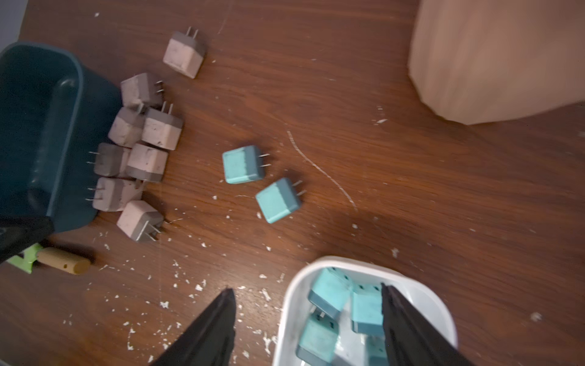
<question>If the teal plug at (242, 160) slid straight toward the gripper, which way would it move across this image, right or left?</question>
<answer>Right</answer>
<question>To tap the teal plug on the edge farthest from the gripper, which edge should the gripper aim for, left or right as seen by the camera?</question>
<answer>Left</answer>
